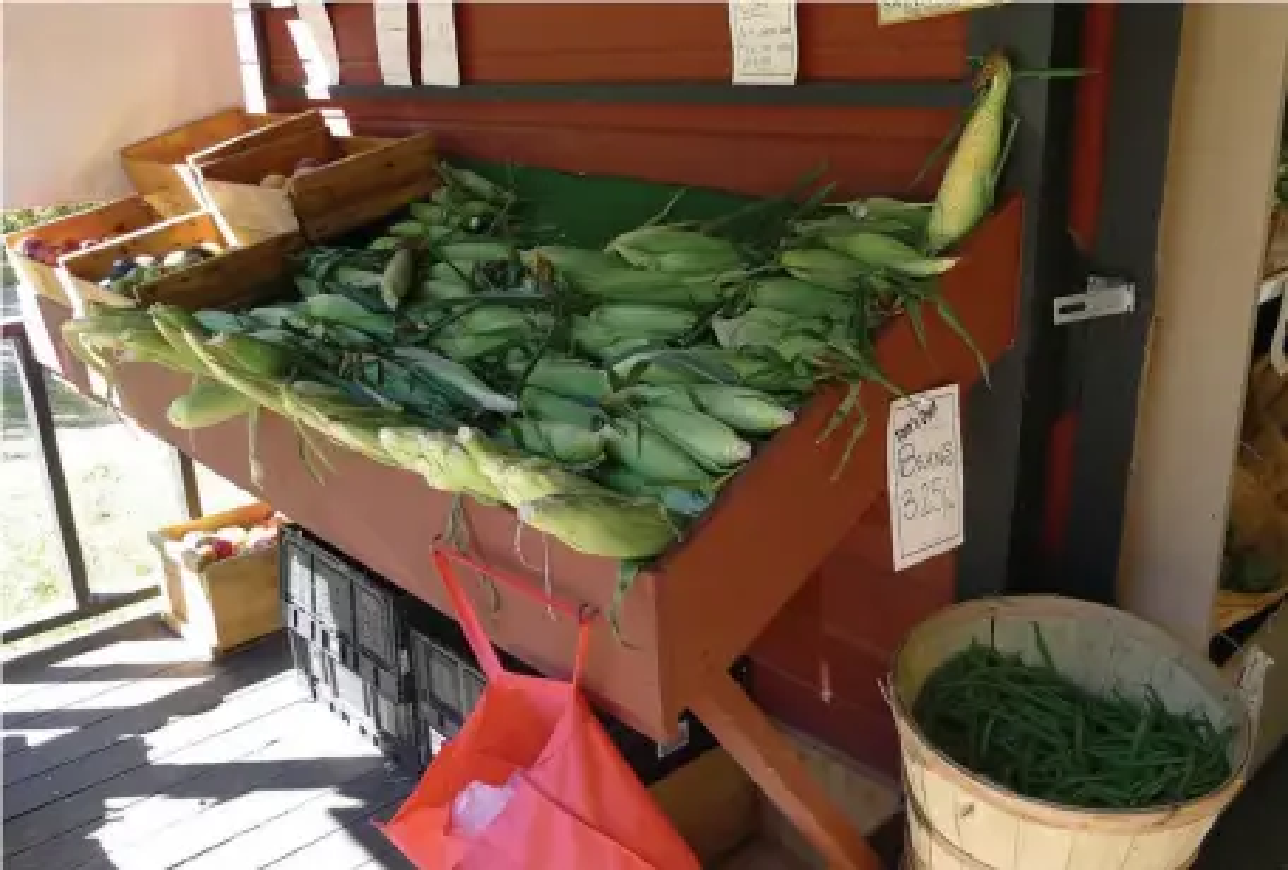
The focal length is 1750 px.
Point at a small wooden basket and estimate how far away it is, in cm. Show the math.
Pixel: (190, 281)
Edges: (60, 275), (300, 247)
Apparent span = sqrt((300 - 60)^2 + (275 - 247)^2) = 242 px
Real span ≈ 40.6 cm
Depth = focal length * real span / apparent span = 1750 * 40.6 / 242 = 293.6 cm
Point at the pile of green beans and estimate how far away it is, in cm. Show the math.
Pixel: (1066, 735)
Edges: (919, 696), (1227, 775)
Apparent span = sqrt((1227 - 919)^2 + (775 - 696)^2) = 318 px
Real span ≈ 43.5 cm
Depth = focal length * real span / apparent span = 1750 * 43.5 / 318 = 239.4 cm
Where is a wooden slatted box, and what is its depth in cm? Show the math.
Pixel: (317, 190)
Edges: (204, 196), (433, 168)
Apparent span = sqrt((433 - 204)^2 + (196 - 168)^2) = 231 px
Real span ≈ 42.1 cm
Depth = focal length * real span / apparent span = 1750 * 42.1 / 231 = 318.9 cm
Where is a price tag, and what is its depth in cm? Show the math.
Pixel: (925, 475)
Edges: (922, 560), (927, 391)
Apparent span = sqrt((927 - 922)^2 + (560 - 391)^2) = 169 px
Real span ≈ 22.5 cm
Depth = focal length * real span / apparent span = 1750 * 22.5 / 169 = 233.0 cm
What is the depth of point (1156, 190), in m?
2.485
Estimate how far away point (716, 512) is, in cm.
202.1
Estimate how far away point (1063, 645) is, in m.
2.537
